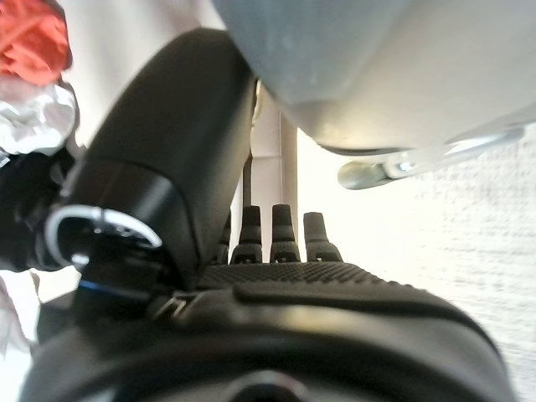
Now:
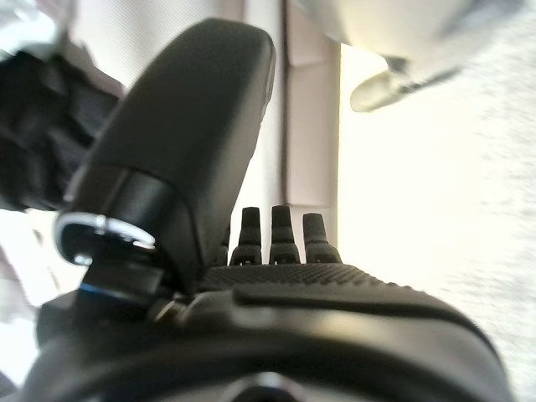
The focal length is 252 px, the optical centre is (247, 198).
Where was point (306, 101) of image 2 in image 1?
[266, 179]
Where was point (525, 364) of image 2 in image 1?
out of view
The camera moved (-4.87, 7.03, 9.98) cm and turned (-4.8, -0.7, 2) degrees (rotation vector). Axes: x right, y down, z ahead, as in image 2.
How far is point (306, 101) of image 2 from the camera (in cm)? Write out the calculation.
Same point in image 1: (266, 179)
Lens distortion: small
Corrected for the turn = (266, 179) rotated by (4.8, 0.7, -2) degrees = (268, 157)
Shift in y = 157 - 101 = 56 px
Pixels from centre = 157 - 198 = -41 px
Depth = (focal length × move down - pixels from centre × move ahead) / shift = (252 × 7.03 - (-41) × 9.98) / 56 = (1771.56 - (-409.18)) / 56 = 2180.74 / 56 = 38.9 cm
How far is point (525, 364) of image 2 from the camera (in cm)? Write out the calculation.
Same point in image 1: out of view, so can't triangulate
Estimated depth ≈ 54.0 cm
